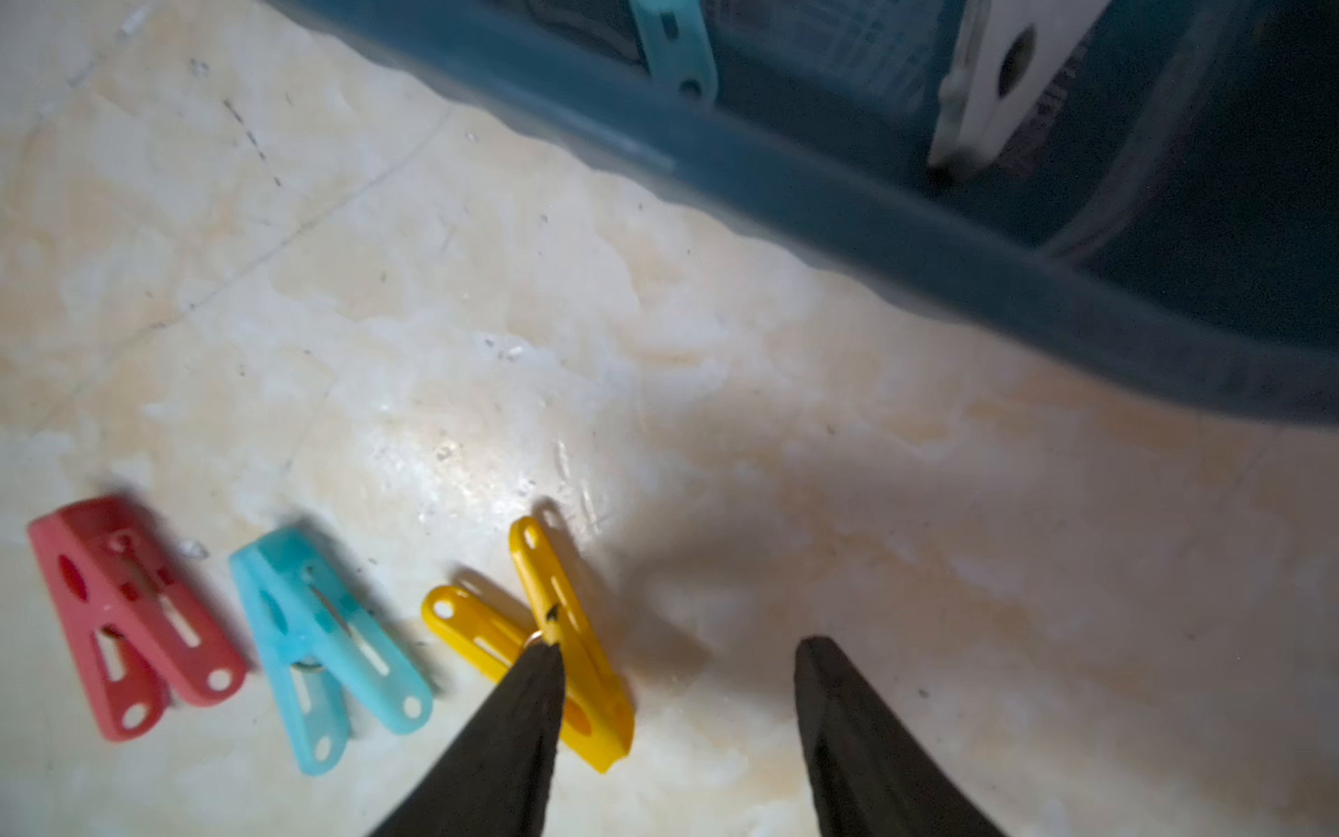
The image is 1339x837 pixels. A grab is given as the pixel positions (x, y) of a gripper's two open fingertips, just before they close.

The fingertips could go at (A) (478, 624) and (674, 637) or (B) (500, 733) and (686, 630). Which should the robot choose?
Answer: B

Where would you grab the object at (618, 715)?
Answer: [[506, 474], [628, 780]]

